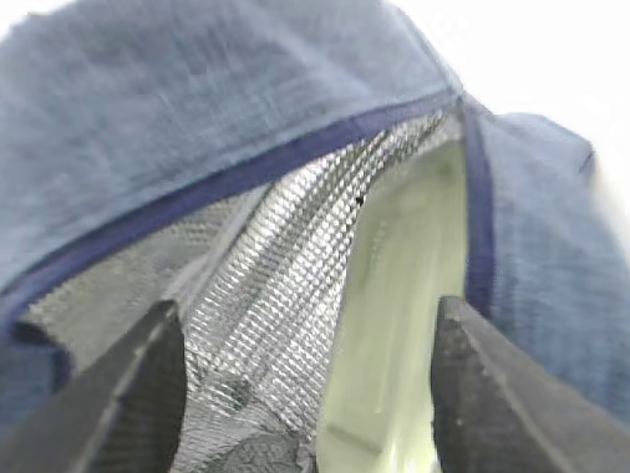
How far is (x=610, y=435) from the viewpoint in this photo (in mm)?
75

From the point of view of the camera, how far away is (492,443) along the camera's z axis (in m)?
0.09

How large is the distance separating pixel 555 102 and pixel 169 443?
25.5 centimetres

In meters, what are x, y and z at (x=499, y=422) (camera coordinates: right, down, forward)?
(0.025, 0.025, 0.083)

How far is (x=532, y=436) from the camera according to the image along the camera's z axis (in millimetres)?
74

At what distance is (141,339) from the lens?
98mm

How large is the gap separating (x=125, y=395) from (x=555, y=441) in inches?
2.19

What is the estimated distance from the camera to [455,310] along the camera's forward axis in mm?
110

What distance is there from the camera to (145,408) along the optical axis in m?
0.09

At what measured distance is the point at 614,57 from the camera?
0.27 meters

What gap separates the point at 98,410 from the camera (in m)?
0.08

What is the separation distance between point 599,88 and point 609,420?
9.23 inches

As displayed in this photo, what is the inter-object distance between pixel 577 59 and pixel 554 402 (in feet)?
0.83

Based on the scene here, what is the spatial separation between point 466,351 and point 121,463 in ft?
0.17

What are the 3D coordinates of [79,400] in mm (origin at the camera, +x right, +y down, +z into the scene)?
(-31, 22, 83)

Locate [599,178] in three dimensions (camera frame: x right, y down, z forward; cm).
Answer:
(12.2, -2.5, 26.4)

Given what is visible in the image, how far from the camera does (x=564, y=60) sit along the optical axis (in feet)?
0.98
